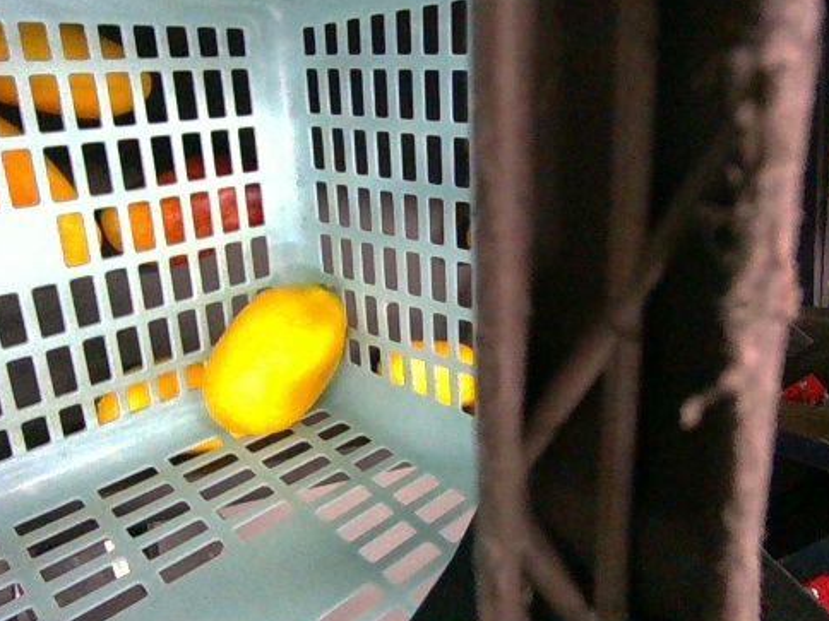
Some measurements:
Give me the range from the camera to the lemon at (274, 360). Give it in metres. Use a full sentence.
The camera is separated from the lemon at (274, 360) by 0.318 metres.
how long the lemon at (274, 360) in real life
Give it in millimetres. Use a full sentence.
The longest visible dimension of the lemon at (274, 360) is 81 millimetres.
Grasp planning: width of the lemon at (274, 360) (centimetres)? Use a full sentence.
The physical width of the lemon at (274, 360) comes out to 5.5 centimetres.
